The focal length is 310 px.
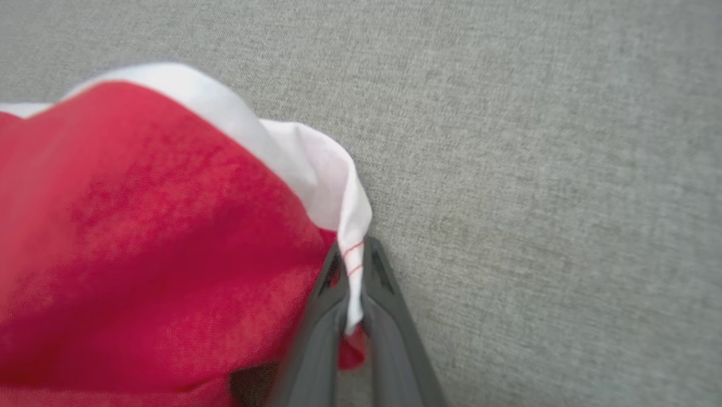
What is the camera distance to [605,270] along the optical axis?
0.261 ft

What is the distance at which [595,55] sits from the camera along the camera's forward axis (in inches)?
3.87

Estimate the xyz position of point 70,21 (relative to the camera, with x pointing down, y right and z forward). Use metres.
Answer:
(-0.110, -0.176, 0.175)

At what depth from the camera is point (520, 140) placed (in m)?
0.095

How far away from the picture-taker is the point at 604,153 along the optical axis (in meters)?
0.088

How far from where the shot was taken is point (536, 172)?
0.298 ft

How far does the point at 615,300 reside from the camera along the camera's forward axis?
0.253 feet

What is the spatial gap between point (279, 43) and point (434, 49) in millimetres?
63

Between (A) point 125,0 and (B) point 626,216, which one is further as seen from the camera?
(A) point 125,0

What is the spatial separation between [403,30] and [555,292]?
10.2 centimetres

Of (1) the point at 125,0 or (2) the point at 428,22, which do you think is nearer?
(2) the point at 428,22

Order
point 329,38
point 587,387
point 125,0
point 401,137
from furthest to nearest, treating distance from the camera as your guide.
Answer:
point 125,0
point 329,38
point 401,137
point 587,387

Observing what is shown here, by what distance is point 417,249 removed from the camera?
9.1cm

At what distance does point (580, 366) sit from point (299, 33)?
147 mm

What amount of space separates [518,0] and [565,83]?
0.038m

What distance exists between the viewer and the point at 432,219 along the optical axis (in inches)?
3.65

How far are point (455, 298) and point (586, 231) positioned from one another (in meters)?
0.040

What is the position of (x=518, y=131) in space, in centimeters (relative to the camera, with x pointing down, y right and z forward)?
(-2.2, 4.8, 9.6)

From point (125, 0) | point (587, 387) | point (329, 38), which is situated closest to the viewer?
point (587, 387)

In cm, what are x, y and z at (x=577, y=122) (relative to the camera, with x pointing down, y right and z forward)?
(-2.4, 6.4, 9.3)

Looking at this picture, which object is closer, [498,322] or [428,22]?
[498,322]

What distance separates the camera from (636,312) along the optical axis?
0.075m

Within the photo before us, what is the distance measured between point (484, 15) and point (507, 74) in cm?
2.6
